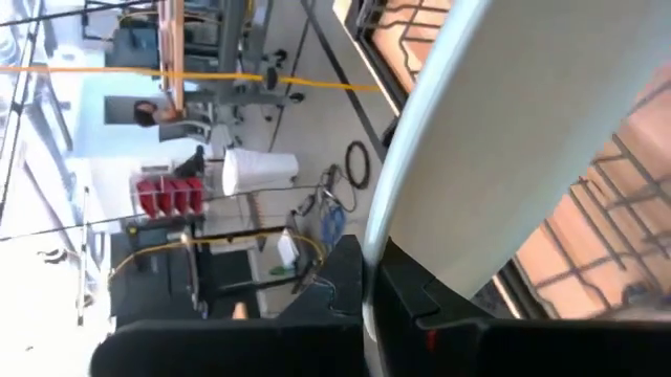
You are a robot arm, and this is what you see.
Could you estimate how far the spot at pixel column 297, row 40 is from the camera? Use feet. Roughly is fine. Say it as you would aloud.
ten feet

Which one is more in the foreground, the spot at pixel column 396, row 253 or the spot at pixel column 323, row 104?
the spot at pixel column 396, row 253

Assess if the spot at pixel column 207, row 285 is at a larger distance from the camera than the spot at pixel column 496, row 44. Write 1 for yes and 0 for no.
1

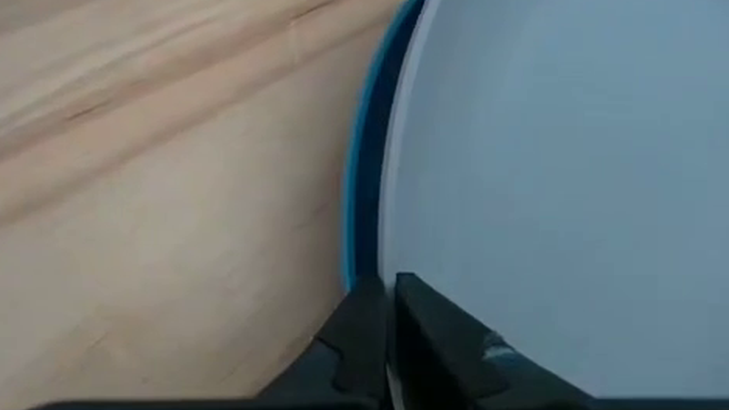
Which one is more in the foreground, the spot at pixel column 692, row 84 or the spot at pixel column 432, row 334?
the spot at pixel column 432, row 334

Assess if the spot at pixel column 33, row 154 is at a larger distance from the camera than the spot at pixel column 540, row 179. Write 1 for yes and 0 for no.
0

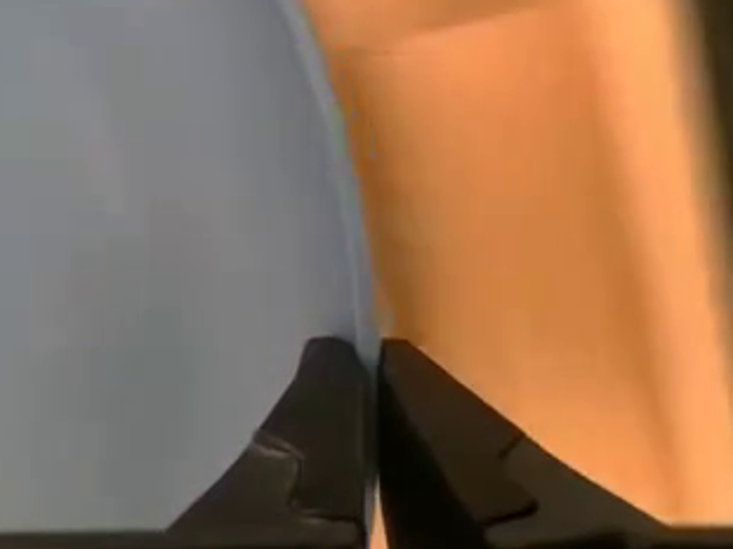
Assess if the spot at pixel column 408, row 491 is at a larger distance from the camera than the spot at pixel column 701, row 392. Write 1 for yes and 0 for no.
0

